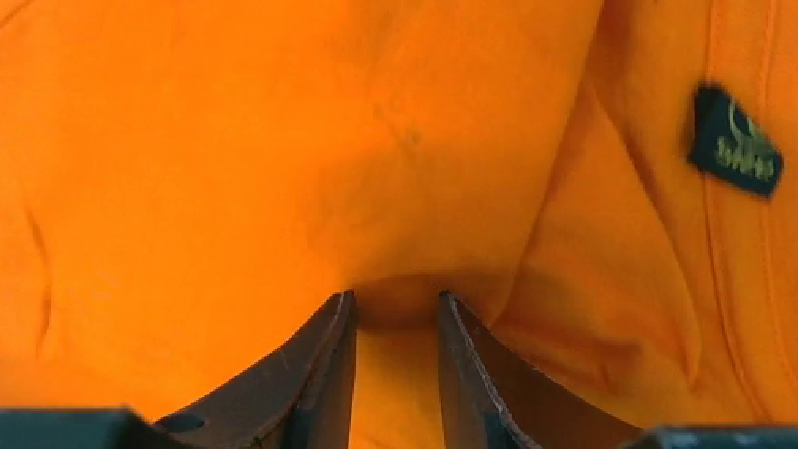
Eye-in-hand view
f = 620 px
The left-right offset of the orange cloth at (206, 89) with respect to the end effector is 4.2cm left.
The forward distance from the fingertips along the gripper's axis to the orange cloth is 3.3cm.
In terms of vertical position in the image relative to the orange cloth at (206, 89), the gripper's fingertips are further down.
